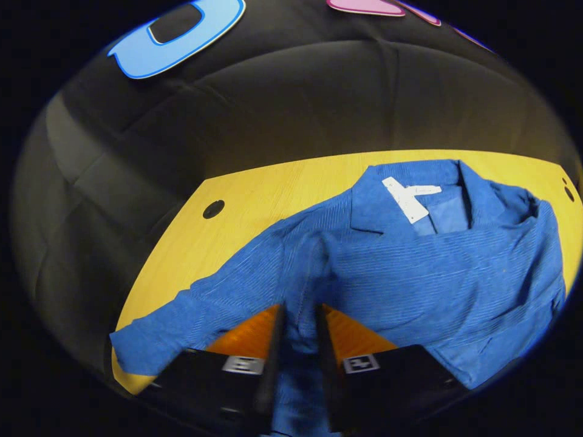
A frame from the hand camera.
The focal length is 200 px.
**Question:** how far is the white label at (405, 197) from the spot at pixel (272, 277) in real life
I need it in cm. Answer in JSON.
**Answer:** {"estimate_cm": 20.2}

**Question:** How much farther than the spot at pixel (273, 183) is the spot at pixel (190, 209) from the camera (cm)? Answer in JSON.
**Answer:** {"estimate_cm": 6.4}

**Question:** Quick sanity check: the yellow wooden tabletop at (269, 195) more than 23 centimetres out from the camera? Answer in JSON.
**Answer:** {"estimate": true}

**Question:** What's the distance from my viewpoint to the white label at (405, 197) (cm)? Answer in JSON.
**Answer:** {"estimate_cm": 22.3}

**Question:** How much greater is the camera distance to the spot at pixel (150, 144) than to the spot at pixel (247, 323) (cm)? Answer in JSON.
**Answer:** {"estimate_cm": 25.2}

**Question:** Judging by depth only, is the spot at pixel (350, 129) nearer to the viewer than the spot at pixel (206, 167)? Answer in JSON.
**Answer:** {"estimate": true}

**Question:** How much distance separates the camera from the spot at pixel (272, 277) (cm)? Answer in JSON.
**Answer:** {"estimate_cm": 21.1}

